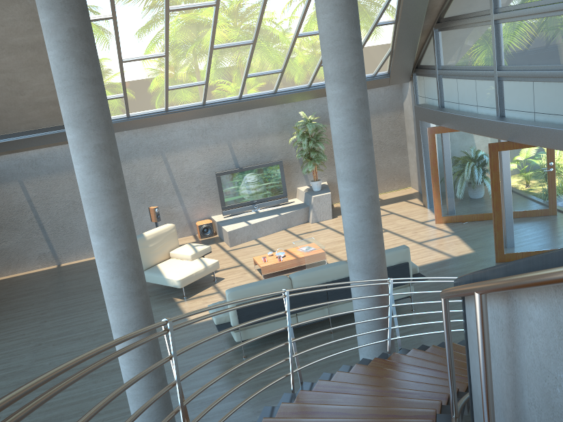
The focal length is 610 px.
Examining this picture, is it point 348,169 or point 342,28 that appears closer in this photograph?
point 342,28

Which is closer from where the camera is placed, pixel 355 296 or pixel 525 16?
pixel 355 296

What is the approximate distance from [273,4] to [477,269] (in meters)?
5.33

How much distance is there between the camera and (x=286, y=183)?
47.4 ft

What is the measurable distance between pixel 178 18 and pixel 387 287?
18.1ft

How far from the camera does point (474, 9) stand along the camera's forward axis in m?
10.1

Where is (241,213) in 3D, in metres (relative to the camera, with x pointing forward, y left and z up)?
(13.95, 0.91, -0.06)

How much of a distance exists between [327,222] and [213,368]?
20.4ft

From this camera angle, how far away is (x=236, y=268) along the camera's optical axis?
11409 millimetres

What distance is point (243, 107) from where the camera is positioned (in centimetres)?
1278

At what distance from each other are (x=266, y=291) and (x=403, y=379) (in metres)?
3.31

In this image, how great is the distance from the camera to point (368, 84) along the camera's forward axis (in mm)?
13415

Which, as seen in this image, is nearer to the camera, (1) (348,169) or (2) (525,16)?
(1) (348,169)

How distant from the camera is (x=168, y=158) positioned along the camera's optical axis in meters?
13.6

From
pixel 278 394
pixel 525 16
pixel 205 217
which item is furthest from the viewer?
pixel 205 217

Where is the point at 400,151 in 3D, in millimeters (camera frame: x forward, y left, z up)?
(15144, -2979, 1508)

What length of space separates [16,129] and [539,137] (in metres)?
9.07

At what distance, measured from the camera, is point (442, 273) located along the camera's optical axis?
977 centimetres

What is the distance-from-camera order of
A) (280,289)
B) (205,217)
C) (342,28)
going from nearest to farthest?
(342,28)
(280,289)
(205,217)

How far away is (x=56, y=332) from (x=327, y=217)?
635 cm

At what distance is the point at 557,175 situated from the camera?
9.37 m

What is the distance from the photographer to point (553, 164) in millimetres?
9330

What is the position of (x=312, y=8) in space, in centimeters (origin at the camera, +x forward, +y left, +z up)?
(992, -51, 334)
